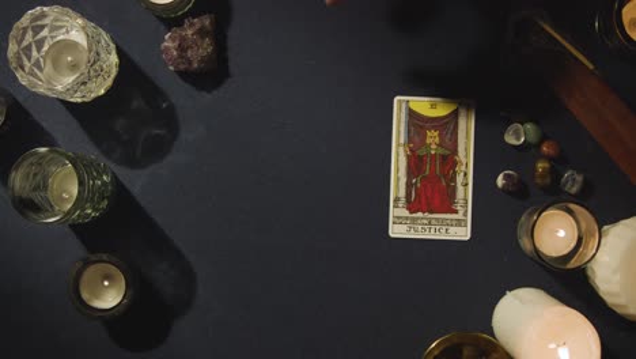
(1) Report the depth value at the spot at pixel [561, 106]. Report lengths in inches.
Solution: 31.3 inches
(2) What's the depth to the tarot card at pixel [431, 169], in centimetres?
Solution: 80.0 centimetres
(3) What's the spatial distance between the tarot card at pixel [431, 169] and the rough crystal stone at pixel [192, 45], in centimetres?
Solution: 22.4 centimetres
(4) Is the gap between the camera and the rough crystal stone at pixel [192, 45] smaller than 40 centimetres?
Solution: No
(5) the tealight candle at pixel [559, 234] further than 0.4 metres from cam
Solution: Yes
